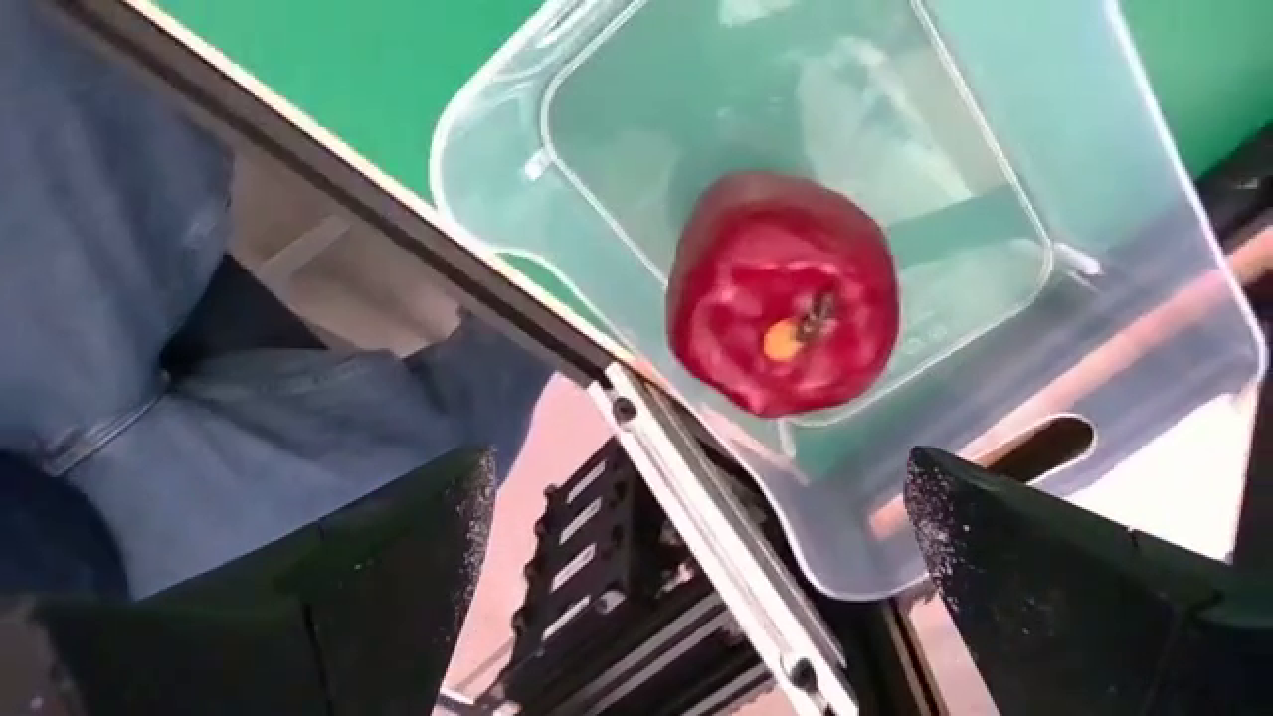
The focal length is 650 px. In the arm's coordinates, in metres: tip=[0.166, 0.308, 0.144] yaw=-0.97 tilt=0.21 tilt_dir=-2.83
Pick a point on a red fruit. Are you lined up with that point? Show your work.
Red fruit: at (784, 311)
Going straight down, the gripper lands at: (703, 302)
Gap right in the image ≈ 0.020 m
Gap up in the image ≈ 0.001 m
Image right, in the arm's axes = (cos(yaw), sin(yaw)) = (cos(-0.97), sin(-0.97)) = (0.565, -0.825)
Image up, in the arm's axes = (-sin(yaw), cos(yaw)) = (0.825, 0.565)
Move = gap right · image right + gap up · image up = 0.020 · (0.565, -0.825) + 0.001 · (0.825, 0.565) = (0.012, -0.016) m
Target = tip + move = (0.166, 0.308) + (0.012, -0.016) = (0.178, 0.292) m
Distance to move = √(0.012² + (-0.016)²) = 0.02000 m
Lined up (within 0.02 m)? 0.02000 ≥ 0.02, so no
